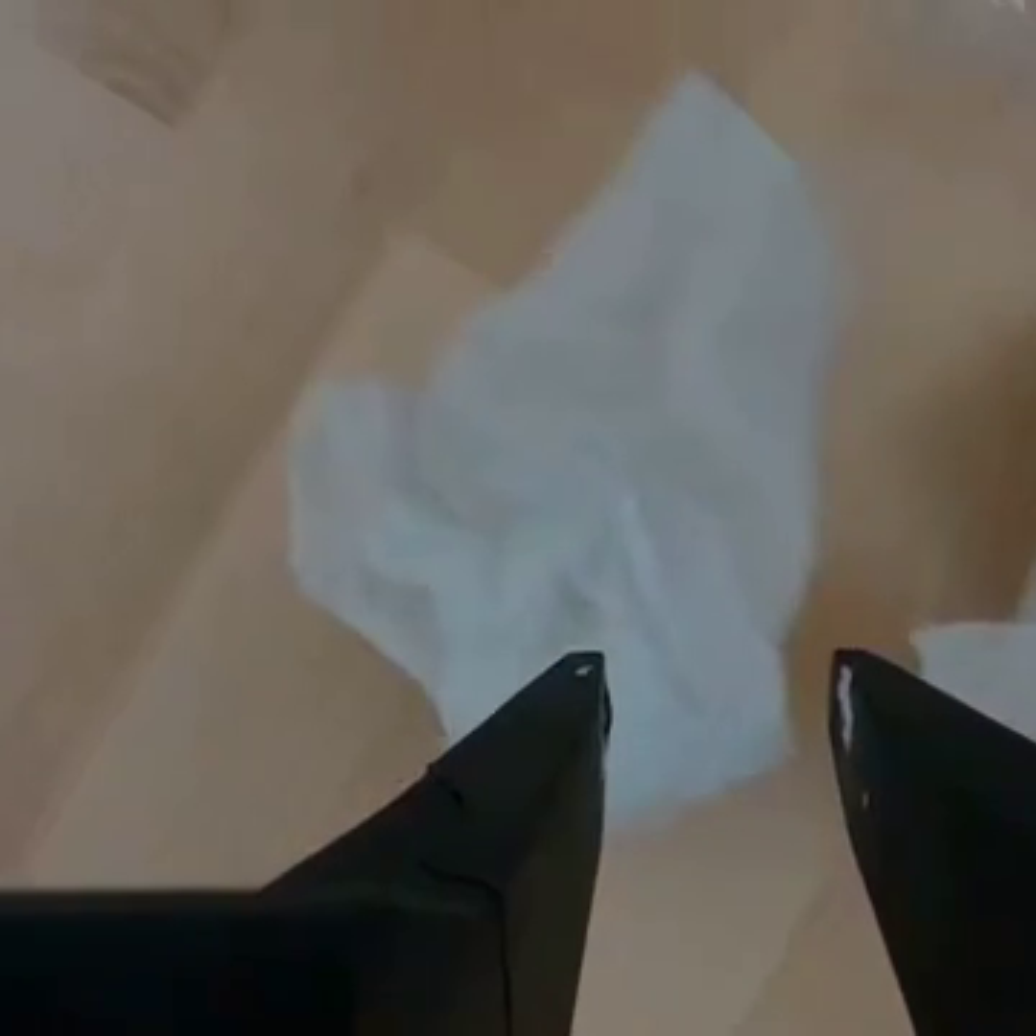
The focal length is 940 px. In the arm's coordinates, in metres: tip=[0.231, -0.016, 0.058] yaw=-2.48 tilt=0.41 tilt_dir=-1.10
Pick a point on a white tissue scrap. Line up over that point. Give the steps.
White tissue scrap: at (553, 507)
Going straight down, the gripper lands at: (673, 654)
Gap right in the picture ≈ -0.021 m
Gap up in the picture ≈ 0.025 m
Picture right, in the arm's axes = (cos(yaw), sin(yaw)) = (cos(-2.48), sin(-2.48)) = (-0.789, -0.614)
Picture up, in the arm's axes = (-sin(yaw), cos(yaw)) = (0.614, -0.789)
Move = gap right * picture right + gap up * picture up = -0.021 * (-0.789, -0.614) + 0.025 * (0.614, -0.789) = (0.032, -0.007) m
Target = tip + move = (0.231, -0.016) + (0.032, -0.007) = (0.263, -0.023) m
Distance to move = sqrt(0.032^2 + (-0.007)^2) = 0.033 m
Lined up to begin with (within 0.02 m)? 0.033 >= 0.02, so no
